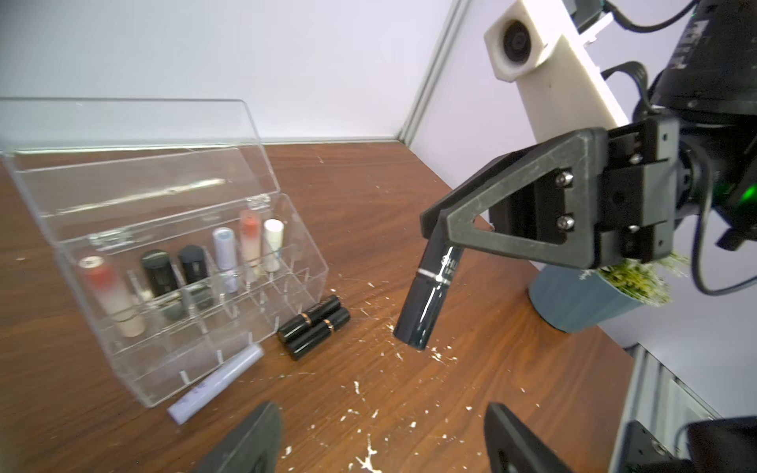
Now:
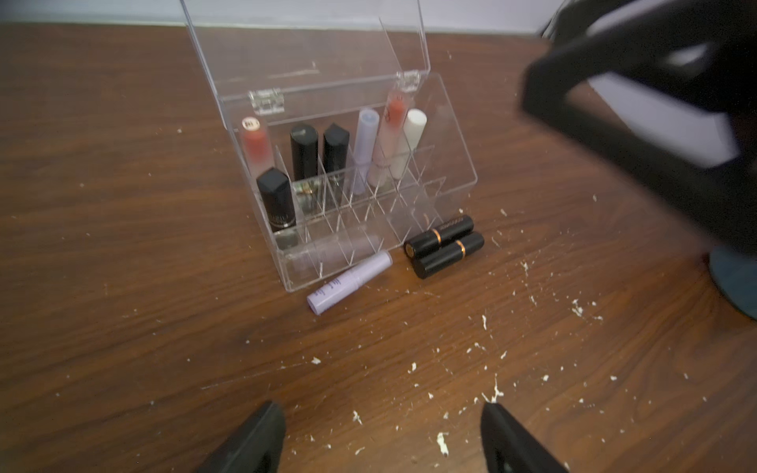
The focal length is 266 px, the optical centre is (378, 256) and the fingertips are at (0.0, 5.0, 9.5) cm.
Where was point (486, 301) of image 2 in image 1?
[358, 367]
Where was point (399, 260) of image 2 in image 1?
[273, 348]
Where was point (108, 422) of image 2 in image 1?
out of view
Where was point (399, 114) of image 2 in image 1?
[253, 227]
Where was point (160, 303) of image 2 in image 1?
out of view
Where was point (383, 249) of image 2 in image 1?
[254, 342]
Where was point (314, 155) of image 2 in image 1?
[170, 273]
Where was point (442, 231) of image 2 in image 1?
[311, 313]
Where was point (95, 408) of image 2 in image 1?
out of view
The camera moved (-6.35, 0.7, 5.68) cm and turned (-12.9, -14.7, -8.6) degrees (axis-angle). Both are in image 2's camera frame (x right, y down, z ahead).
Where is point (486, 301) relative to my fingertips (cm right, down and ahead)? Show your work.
In image 1: (358, 367)
Lens distortion: small
With the camera's turn undone = (358, 367) rotated by (12.9, 14.7, 8.6) degrees = (415, 303)
Shift in x = 415 - 486 = -71 px
Pixels from centre = 415 - 378 = 37 px
Depth = (focal length * move right - pixels from centre * move ahead) / shift = (266 * (-6.35) - 37 * 5.68) / (-71) = (-1689.1 - 210.16) / (-71) = -1899.26 / (-71) = 26.8 cm
Right of the camera ≈ 10.8 cm
Down from the camera ≈ 4.2 cm
Offset = (right, down, depth) - fingertips = (10.8, 4.2, 26.8) - (0.0, 5.0, 9.5) = (10.8, -0.8, 17.3) cm
Between the fingers? no
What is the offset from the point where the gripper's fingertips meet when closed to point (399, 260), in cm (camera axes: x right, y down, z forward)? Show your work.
In image 1: (273, 348)
Lens distortion: small
With the camera's turn undone = (273, 348) rotated by (12.9, 14.7, 8.6) degrees = (342, 271)
Shift in x = 342 - 399 = -57 px
Pixels from centre = 342 - 378 = -36 px
Depth = (focal length * move right - pixels from centre * move ahead) / shift = (266 * (-6.35) - (-36) * 5.68) / (-57) = (-1689.1 - (-204.48)) / (-57) = -1484.62 / (-57) = 26.0 cm
Right of the camera = (x - centre x) * depth / focal length = (399 - 378) * 26.0 / 266 = 2.1 cm
Down from the camera = (y - centre y) * depth / focal length = (260 - 256) * 26.0 / 266 = 0.4 cm
Offset = (right, down, depth) - fingertips = (2.1, 0.4, 26.0) - (0.0, 5.0, 9.5) = (2.1, -4.6, 16.5) cm
Between the fingers? no
